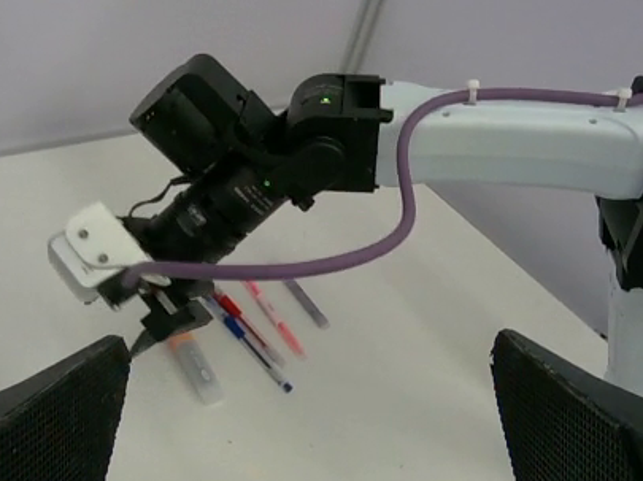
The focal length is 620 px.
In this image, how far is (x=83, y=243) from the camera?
1.231ft

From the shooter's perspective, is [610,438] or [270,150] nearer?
[610,438]

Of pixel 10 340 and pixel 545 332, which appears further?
pixel 545 332

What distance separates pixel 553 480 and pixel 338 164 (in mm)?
306

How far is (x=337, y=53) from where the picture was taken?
1.16 m

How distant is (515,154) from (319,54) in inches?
31.18

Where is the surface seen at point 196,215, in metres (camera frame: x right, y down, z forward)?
(-0.089, -0.018, 0.441)

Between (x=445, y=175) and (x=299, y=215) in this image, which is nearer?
(x=445, y=175)

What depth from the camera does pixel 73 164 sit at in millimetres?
837

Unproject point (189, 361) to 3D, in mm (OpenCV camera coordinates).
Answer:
(-139, 127, 649)

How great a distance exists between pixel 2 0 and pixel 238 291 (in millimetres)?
434

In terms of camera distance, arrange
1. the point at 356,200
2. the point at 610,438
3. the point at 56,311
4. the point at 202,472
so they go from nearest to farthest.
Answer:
the point at 610,438, the point at 202,472, the point at 56,311, the point at 356,200

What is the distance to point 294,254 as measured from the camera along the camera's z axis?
2.726 feet

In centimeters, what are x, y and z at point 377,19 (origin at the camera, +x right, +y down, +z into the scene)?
(9.9, -39.6, 113.6)

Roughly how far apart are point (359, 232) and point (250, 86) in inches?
13.63

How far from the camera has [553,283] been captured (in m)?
1.00

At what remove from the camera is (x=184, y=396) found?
2.047 feet

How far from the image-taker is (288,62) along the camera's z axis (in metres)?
1.09

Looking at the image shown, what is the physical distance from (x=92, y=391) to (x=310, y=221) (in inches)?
30.41

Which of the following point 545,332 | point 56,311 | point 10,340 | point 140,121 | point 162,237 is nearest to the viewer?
point 140,121

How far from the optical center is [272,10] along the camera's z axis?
993 millimetres

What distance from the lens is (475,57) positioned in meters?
1.01

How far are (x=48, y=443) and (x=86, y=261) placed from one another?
28.5 centimetres
